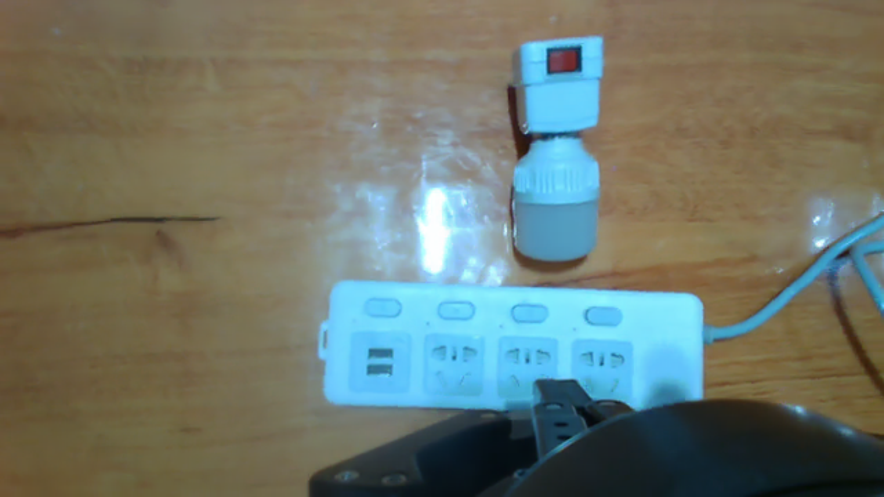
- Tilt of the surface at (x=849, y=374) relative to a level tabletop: 0°
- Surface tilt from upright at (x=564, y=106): 61°
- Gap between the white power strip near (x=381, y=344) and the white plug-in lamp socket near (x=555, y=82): 0.6 in
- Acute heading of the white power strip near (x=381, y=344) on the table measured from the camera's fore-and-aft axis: 87°
